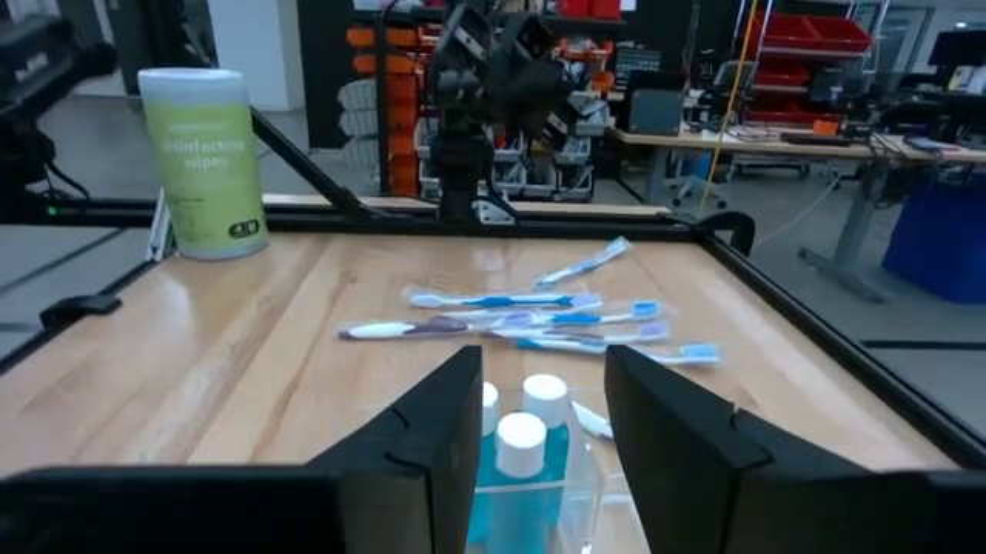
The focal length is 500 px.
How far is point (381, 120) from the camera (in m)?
2.516
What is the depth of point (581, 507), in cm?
26.2
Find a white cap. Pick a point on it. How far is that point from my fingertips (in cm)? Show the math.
Where the fingertips would meet: at (543, 363), depth ~ 10.9 cm
White cap: at (521, 431), depth ~ 23.1 cm
Ahead = object depth - fingertip depth = 23.1 - 10.9 = 12.2 cm
Right of the fingertips ~ 0.2 cm
Down from the fingertips ~ 5.3 cm
Distance = sqrt(ahead**2 + right**2 + down**2) = sqrt(12.2**2 + 0.2**2 + 5.3**2) = 13.3 cm
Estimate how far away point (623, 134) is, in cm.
219.2
